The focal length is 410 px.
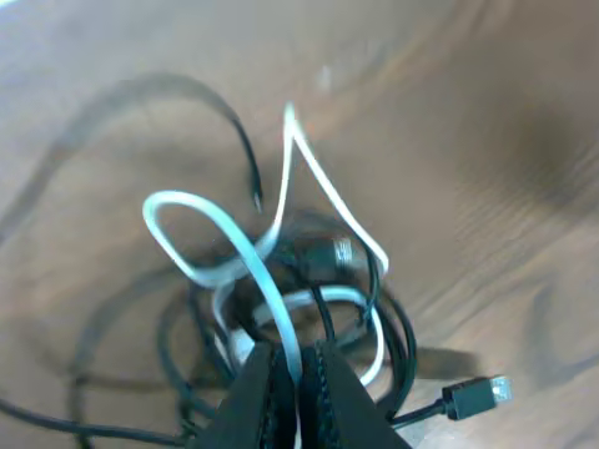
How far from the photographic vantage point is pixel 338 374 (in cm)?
7.4

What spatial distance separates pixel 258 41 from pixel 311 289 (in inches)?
9.14

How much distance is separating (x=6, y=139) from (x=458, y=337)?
363 millimetres

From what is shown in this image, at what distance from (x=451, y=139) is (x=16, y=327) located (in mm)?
319

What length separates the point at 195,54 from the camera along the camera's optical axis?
351 millimetres

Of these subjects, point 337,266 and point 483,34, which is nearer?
point 337,266

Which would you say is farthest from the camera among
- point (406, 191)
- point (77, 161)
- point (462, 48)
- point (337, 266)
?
point (462, 48)

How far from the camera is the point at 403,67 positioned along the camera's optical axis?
0.331 m

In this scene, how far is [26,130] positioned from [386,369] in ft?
1.071

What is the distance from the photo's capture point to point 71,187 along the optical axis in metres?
0.296

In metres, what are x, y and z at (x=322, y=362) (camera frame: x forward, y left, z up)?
(0.080, -0.005, -0.027)

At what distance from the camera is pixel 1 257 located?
0.274 m

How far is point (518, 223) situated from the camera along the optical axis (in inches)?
10.43

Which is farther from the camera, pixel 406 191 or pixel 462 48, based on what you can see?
pixel 462 48

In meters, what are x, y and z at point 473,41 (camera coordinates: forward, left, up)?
(0.340, -0.147, 0.154)

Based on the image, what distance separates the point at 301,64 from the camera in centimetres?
33.9

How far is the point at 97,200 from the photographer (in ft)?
0.952

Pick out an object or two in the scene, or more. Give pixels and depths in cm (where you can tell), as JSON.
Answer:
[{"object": "white cable", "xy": [185, 197]}, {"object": "small plug", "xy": [476, 398], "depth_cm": 20.8}]
